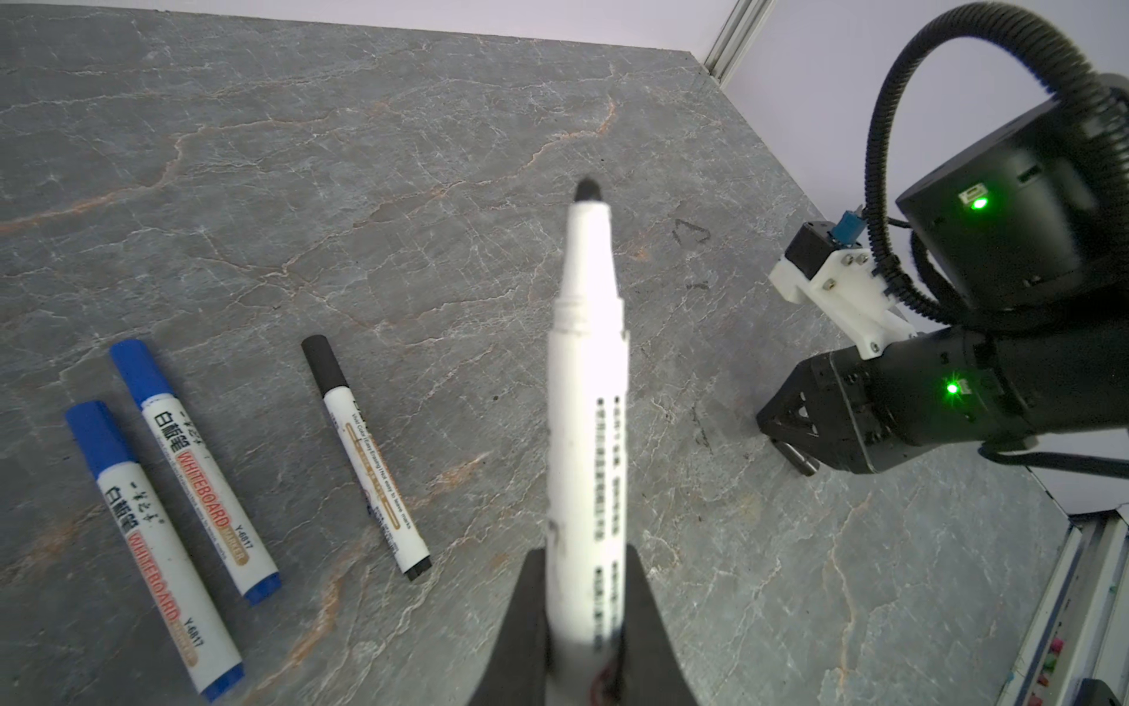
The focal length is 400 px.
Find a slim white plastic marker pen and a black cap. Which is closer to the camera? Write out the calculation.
Slim white plastic marker pen: at (194, 623), depth ~ 16.2 cm
Black cap: at (315, 346), depth ~ 22.6 cm
Depths: 16.2 < 22.6
Closer to the camera: slim white plastic marker pen
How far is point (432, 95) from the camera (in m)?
0.369
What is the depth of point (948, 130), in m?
0.444
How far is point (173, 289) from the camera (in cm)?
22.6
